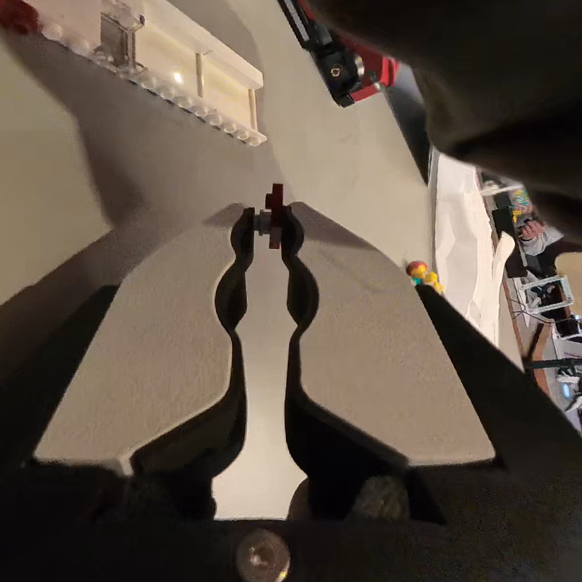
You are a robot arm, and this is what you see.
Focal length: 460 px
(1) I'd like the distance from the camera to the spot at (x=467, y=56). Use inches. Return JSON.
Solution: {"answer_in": 3.6}
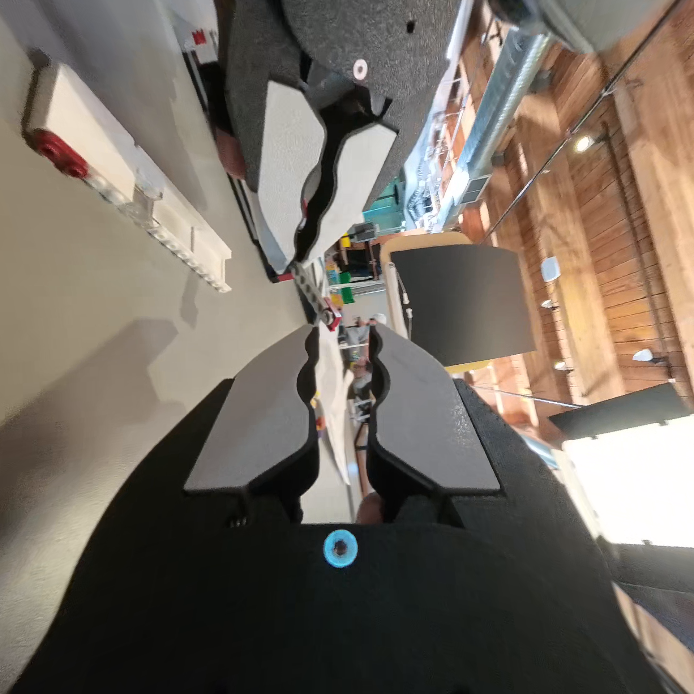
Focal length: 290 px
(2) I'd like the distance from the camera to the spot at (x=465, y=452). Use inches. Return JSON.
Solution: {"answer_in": 2.8}
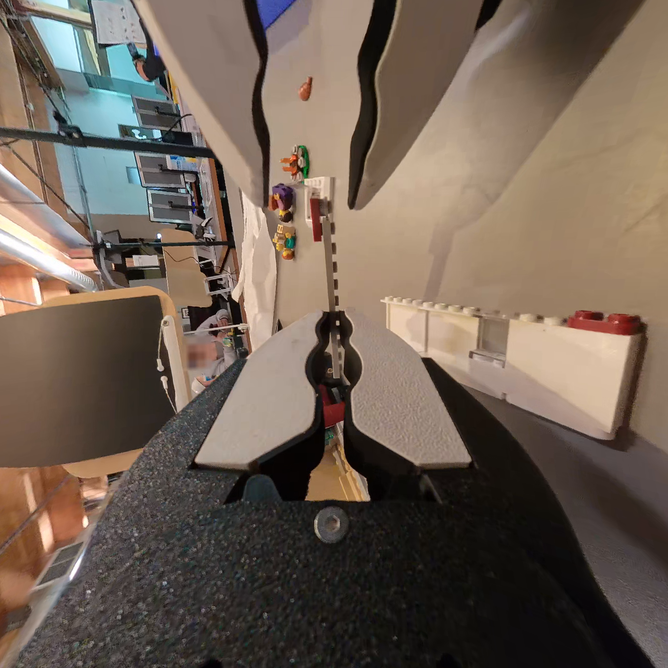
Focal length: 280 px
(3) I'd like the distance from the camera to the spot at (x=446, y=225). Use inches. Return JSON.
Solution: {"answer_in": 5.1}
